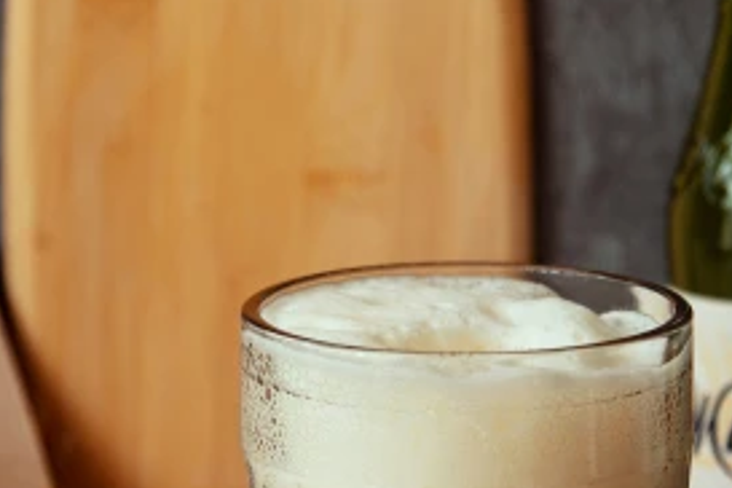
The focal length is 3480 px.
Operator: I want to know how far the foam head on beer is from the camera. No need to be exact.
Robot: ~70 cm.
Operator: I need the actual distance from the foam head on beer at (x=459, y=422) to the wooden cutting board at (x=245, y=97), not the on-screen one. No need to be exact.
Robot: ~32 cm.
